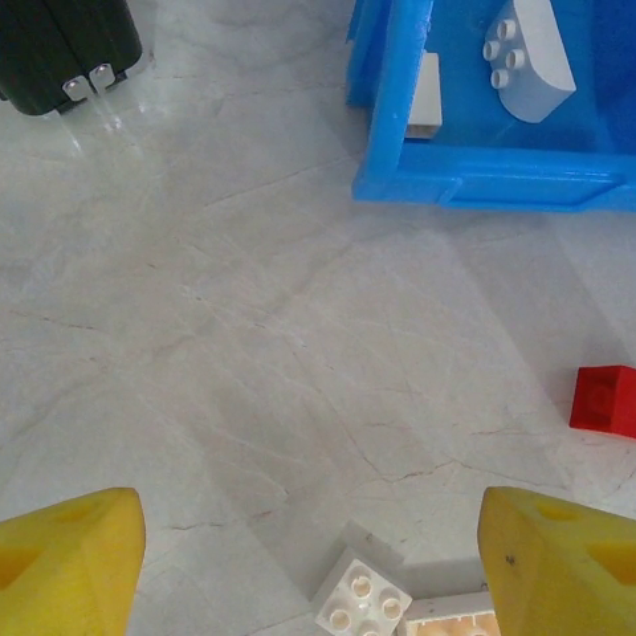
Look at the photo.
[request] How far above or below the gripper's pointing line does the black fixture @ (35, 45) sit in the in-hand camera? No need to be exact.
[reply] That's 8 cm up, gripper frame.
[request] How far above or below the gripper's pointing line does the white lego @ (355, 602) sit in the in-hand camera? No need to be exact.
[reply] That's 13 cm down, gripper frame.
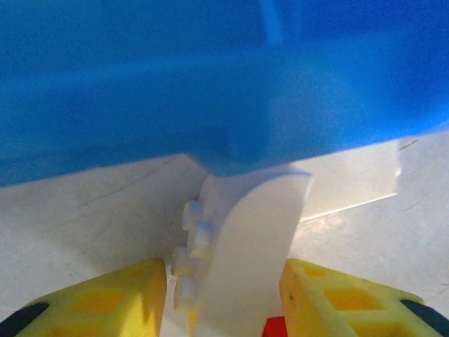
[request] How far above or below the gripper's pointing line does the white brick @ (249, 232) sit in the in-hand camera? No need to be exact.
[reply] That's 3 cm up, gripper frame.
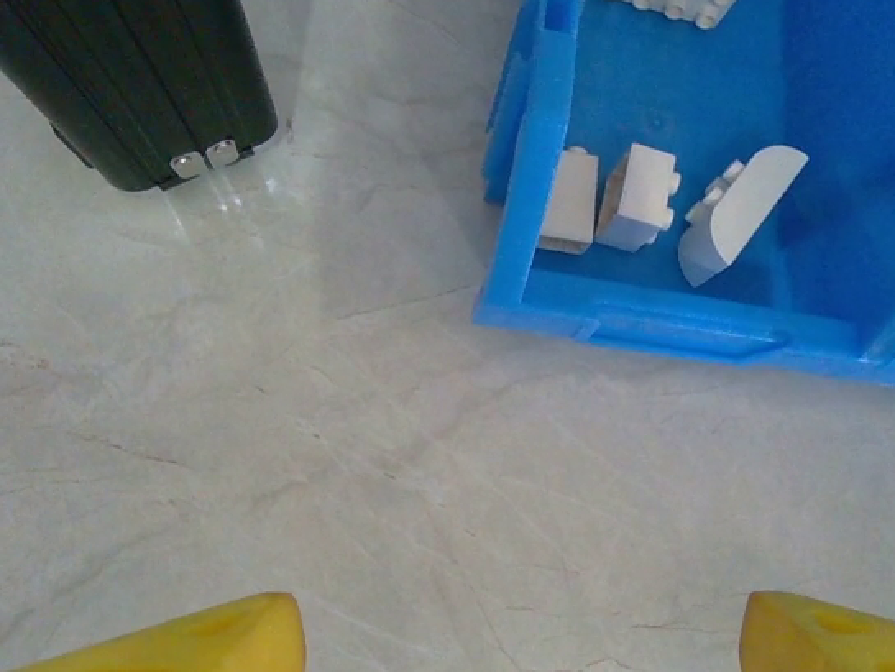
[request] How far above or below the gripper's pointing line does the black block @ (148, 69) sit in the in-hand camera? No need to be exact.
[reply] That's 7 cm up, gripper frame.
